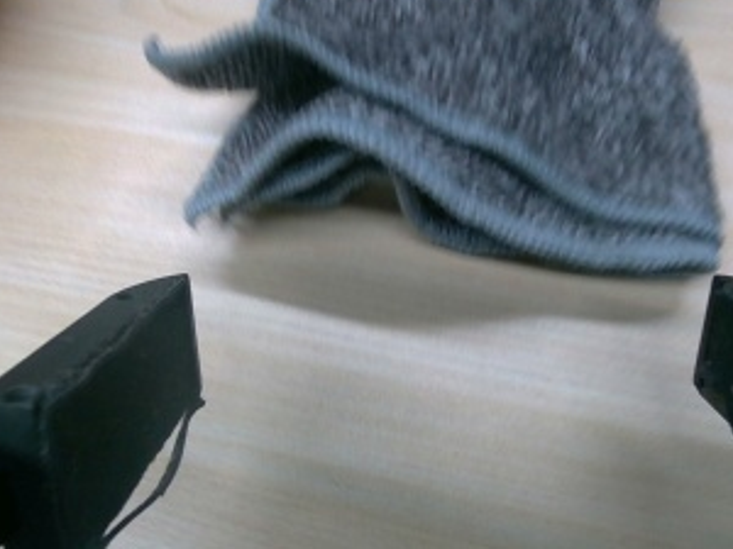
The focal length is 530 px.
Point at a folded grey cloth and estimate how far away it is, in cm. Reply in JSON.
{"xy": [494, 98], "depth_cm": 11.3}
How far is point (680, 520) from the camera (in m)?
0.101
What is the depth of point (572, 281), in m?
0.126
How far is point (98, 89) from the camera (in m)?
0.166
